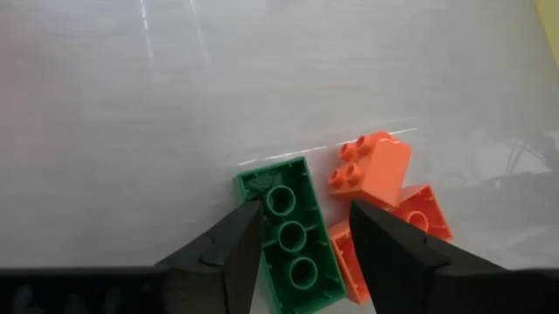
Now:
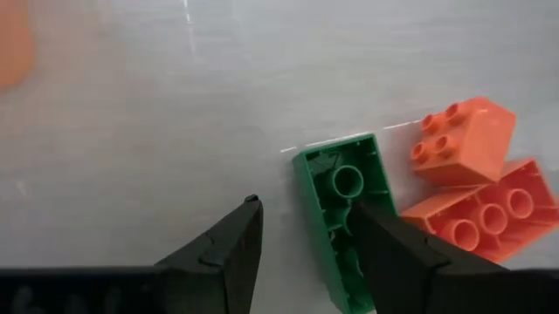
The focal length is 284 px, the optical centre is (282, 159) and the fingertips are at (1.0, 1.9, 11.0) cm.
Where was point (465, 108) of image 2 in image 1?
[370, 141]
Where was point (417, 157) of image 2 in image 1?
[333, 182]
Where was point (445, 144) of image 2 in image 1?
[352, 172]
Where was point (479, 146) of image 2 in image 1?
[380, 175]
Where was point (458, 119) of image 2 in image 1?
[365, 150]
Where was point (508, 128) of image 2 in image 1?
[405, 159]
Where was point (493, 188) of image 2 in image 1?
[396, 211]
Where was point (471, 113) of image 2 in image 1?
[374, 146]
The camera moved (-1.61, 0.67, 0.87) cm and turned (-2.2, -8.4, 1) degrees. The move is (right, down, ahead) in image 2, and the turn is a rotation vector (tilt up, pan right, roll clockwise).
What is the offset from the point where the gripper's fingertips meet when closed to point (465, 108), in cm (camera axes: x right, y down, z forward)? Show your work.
Match in image 1: (370, 141)
Lens distortion: small
With the camera's turn undone = (370, 141) rotated by (2.2, 8.4, -1) degrees = (418, 127)
Parallax in x = 418 - 465 = -47 px
Pixels from centre = 418 - 282 = 136 px
Depth = (focal length × move right - pixels from centre × move ahead) / parallax = (284 × (-1.61) - 136 × 0.87) / (-47) = (-457.24 - 118.32) / (-47) = -575.56 / (-47) = 12.2 cm
Right of the camera = (x - centre x) × depth / focal length = (465 - 282) × 12.2 / 284 = 7.9 cm
Down from the camera = (y - centre y) × depth / focal length = (108 - 159) × 12.2 / 284 = -2.2 cm
From the fingertips = (right, down, depth) - fingertips = (7.9, -2.2, 12.2) - (1.0, 1.9, 11.0) = (6.9, -4.1, 1.2) cm
If I closed now, would that point be between the fingertips? no
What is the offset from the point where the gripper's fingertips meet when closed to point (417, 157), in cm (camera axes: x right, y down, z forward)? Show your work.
Match in image 1: (333, 182)
Lens distortion: small
With the camera's turn undone = (333, 182) rotated by (2.2, 8.4, -1) degrees = (378, 170)
Parallax in x = 378 - 417 = -39 px
Pixels from centre = 378 - 282 = 96 px
Depth = (focal length × move right - pixels from centre × move ahead) / parallax = (284 × (-1.61) - 96 × 0.87) / (-39) = (-457.24 - 83.52) / (-39) = -540.76 / (-39) = 13.9 cm
Right of the camera = (x - centre x) × depth / focal length = (417 - 282) × 13.9 / 284 = 6.6 cm
Down from the camera = (y - centre y) × depth / focal length = (157 - 159) × 13.9 / 284 = -0.1 cm
From the fingertips = (right, down, depth) - fingertips = (6.6, -0.1, 13.9) - (1.0, 1.9, 11.0) = (5.6, -2.0, 2.9) cm
If I closed now, would that point be between the fingertips? no
